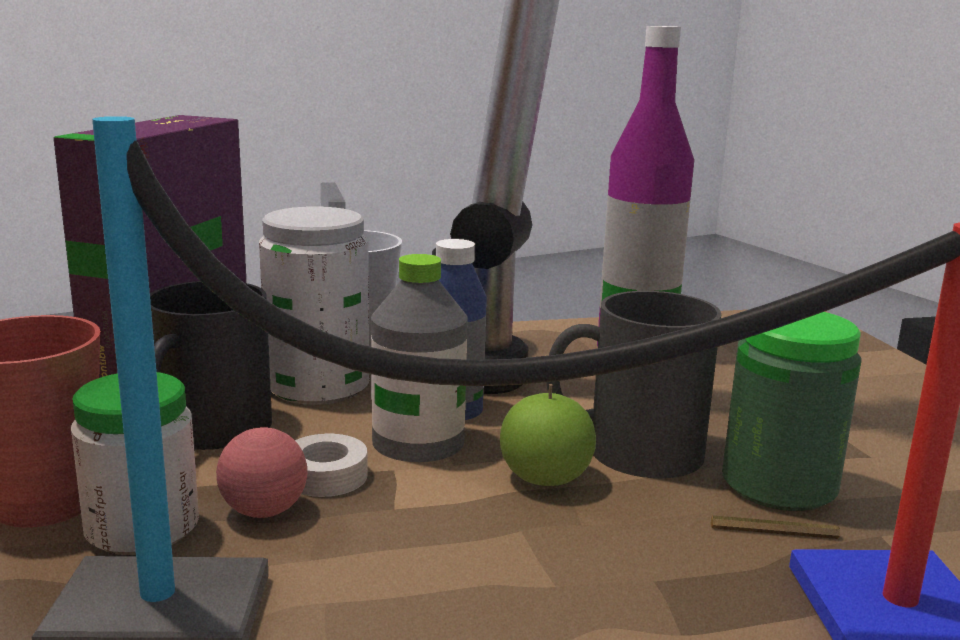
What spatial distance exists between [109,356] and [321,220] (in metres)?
0.200

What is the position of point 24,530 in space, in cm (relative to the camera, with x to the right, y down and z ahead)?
(-28.1, 13.0, 58.3)

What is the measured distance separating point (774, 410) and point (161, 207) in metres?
0.396

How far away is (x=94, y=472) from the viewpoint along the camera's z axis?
0.539m

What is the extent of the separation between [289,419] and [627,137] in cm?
38.7

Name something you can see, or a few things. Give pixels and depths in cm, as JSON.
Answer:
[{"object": "mug", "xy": [213, 361], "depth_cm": 67.3}]

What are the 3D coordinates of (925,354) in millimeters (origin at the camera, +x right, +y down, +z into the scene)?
(1192, 92, 2530)

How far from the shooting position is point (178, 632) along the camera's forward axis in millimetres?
472

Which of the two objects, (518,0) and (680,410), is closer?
(680,410)

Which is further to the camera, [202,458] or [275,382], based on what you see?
[275,382]

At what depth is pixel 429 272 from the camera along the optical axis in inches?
26.04

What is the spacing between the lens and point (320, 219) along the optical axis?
753 mm

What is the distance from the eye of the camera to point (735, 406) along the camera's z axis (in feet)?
2.099

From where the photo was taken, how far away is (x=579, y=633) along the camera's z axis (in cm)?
50.4

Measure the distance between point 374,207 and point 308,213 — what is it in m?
2.980

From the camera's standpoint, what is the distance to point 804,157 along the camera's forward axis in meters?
4.139

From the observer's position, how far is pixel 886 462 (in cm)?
70.6

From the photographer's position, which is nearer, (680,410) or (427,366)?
(427,366)
